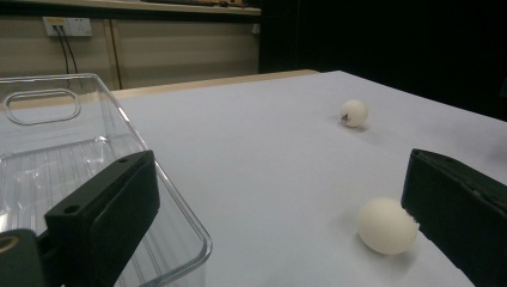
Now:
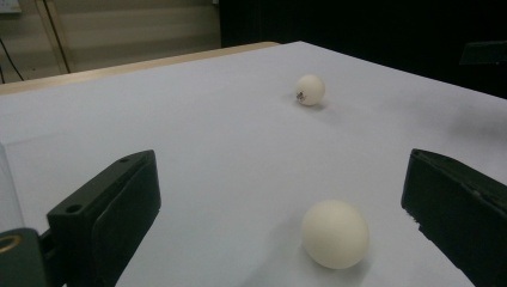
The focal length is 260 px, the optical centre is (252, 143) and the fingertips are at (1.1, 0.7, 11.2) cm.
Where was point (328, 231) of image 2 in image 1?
[382, 220]
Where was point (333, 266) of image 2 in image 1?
[385, 251]
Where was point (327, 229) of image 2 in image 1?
[381, 218]
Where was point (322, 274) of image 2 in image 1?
[374, 258]
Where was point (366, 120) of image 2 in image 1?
[407, 142]
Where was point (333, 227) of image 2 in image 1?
[386, 217]
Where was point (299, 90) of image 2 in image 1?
[344, 112]
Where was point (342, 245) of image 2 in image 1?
[393, 234]
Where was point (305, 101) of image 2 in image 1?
[349, 122]
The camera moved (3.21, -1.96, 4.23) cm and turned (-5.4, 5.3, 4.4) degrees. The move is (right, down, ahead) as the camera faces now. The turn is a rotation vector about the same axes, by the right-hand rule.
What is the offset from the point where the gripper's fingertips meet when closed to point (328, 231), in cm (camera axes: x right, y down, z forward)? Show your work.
Match in image 1: (382, 220)
Lens distortion: small
With the camera's turn undone = (382, 220) rotated by (5.4, -5.3, -4.4) degrees = (355, 183)
Parallax in y = 183 − 231 = -48 px
Pixels from centre = 183 − 143 = 40 px
Depth = (focal length × move down − pixels from centre × move ahead) / parallax = (260 × (-1.96) − 40 × 4.23) / (-48) = (-509.6 − 169.2) / (-48) = -678.8 / (-48) = 14.1 cm
Right of the camera = (x − centre x) × depth / focal length = (328 − 252) × 14.1 / 260 = 4.1 cm
Down from the camera = (y − centre y) × depth / focal length = (231 − 143) × 14.1 / 260 = 4.8 cm
From the fingertips = (right, down, depth) − fingertips = (4.1, 4.8, 14.1) − (1.1, 0.7, 11.2) = (3.0, 4.1, 2.9) cm
Between the fingers? no
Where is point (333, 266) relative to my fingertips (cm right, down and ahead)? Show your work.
Match in image 1: (385, 251)
Lens distortion: small
With the camera's turn undone = (385, 251) rotated by (5.4, -5.3, -4.4) degrees = (359, 211)
Parallax in y = 211 − 266 = -55 px
Pixels from centre = 211 − 143 = 68 px
Depth = (focal length × move down − pixels from centre × move ahead) / parallax = (260 × (-1.96) − 68 × 4.23) / (-55) = (-509.6 − 287.64) / (-55) = -797.24 / (-55) = 14.5 cm
Right of the camera = (x − centre x) × depth / focal length = (333 − 252) × 14.5 / 260 = 4.5 cm
Down from the camera = (y − centre y) × depth / focal length = (266 − 143) × 14.5 / 260 = 6.9 cm
From the fingertips = (right, down, depth) − fingertips = (4.5, 6.9, 14.5) − (1.1, 0.7, 11.2) = (3.4, 6.2, 3.3) cm
Between the fingers? no
